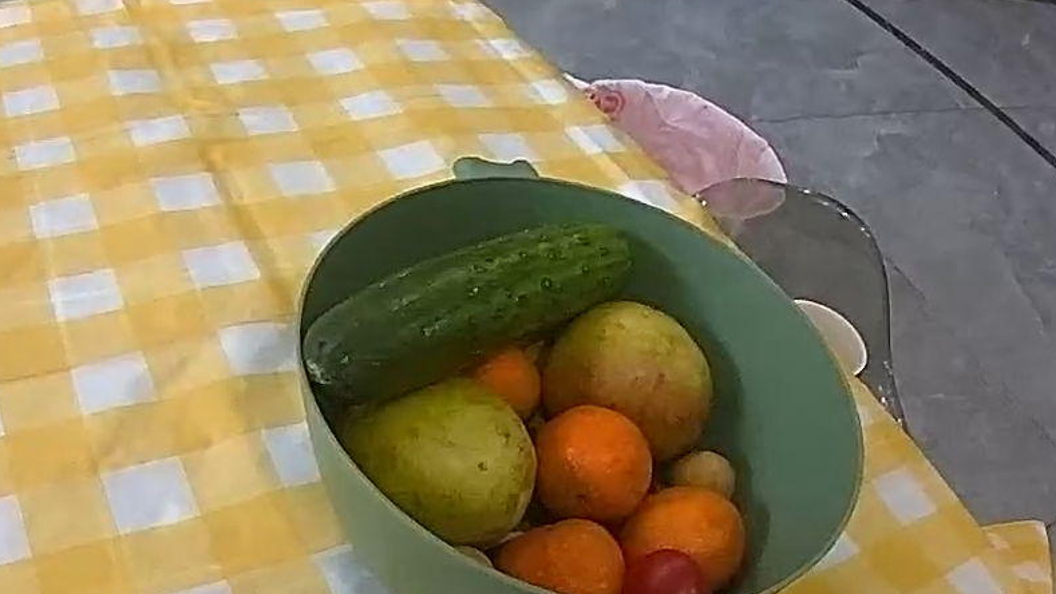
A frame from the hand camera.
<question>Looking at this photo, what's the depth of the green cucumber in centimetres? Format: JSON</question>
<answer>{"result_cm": 30.9}</answer>
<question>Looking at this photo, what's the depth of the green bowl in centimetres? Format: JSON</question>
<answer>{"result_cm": 34.8}</answer>
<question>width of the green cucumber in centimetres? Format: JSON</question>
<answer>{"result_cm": 3.6}</answer>
